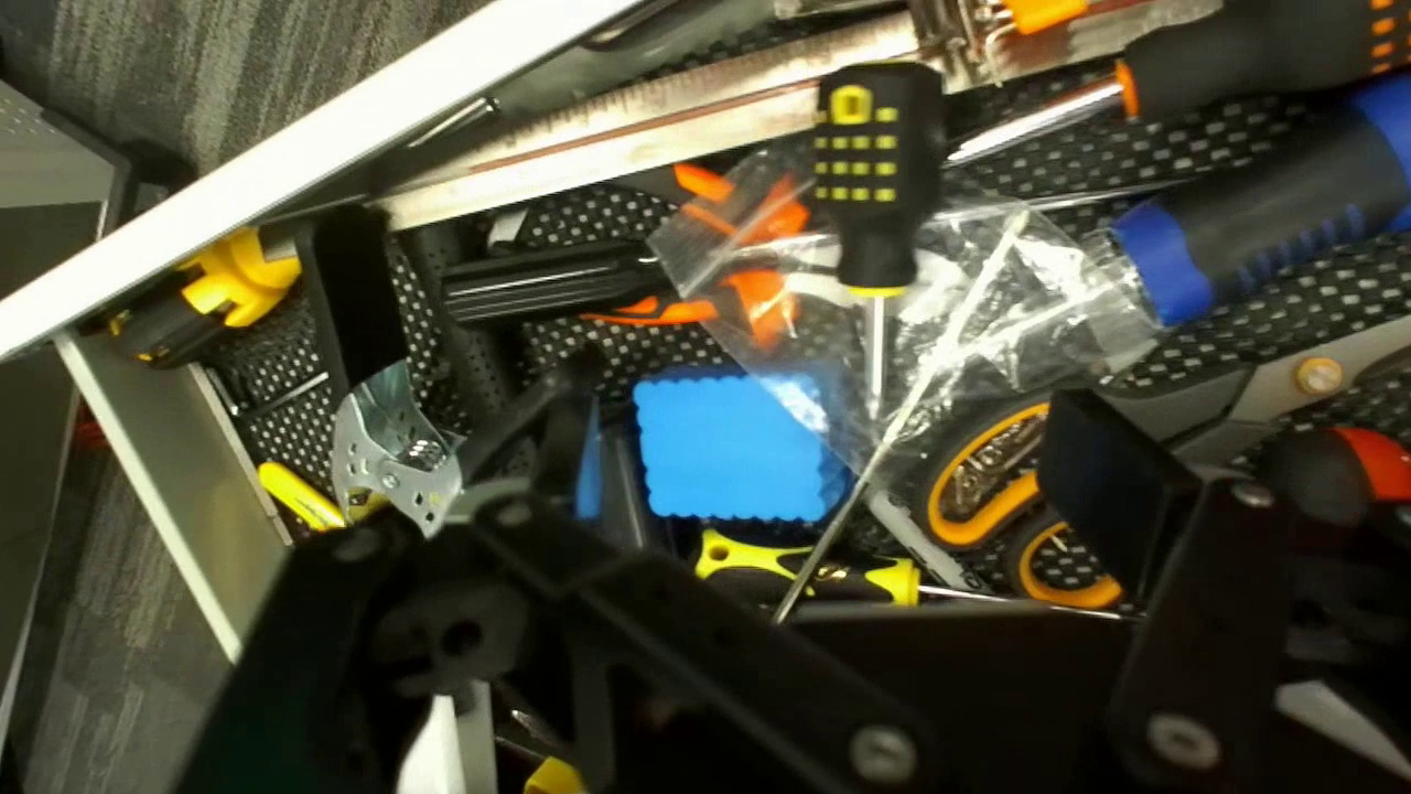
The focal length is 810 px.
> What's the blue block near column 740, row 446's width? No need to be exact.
6 cm
